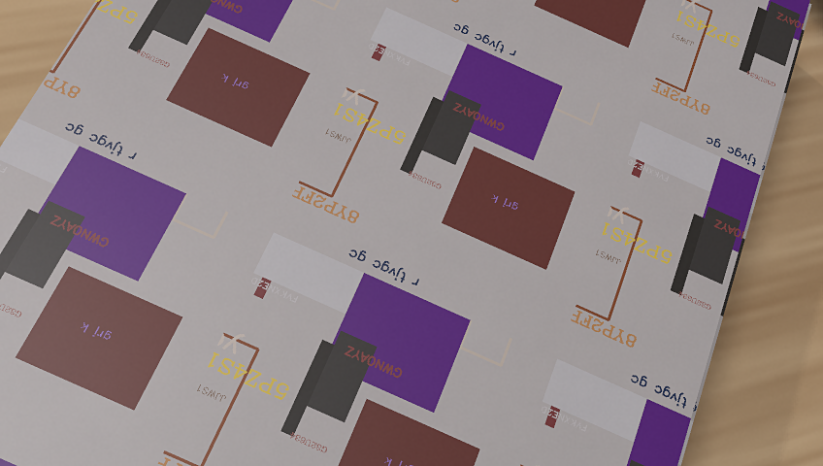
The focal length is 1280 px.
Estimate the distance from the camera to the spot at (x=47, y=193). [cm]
Roughly 26.4 cm.

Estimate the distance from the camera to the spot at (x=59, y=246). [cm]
Roughly 26.0 cm.

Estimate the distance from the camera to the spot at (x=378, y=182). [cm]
Roughly 28.1 cm.

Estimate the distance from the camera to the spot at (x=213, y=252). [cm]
Roughly 26.6 cm.

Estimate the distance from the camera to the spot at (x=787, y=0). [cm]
Roughly 32.9 cm.

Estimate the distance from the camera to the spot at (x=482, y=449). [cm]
Roughly 25.9 cm.

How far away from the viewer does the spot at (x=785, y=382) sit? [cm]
Roughly 30.5 cm.

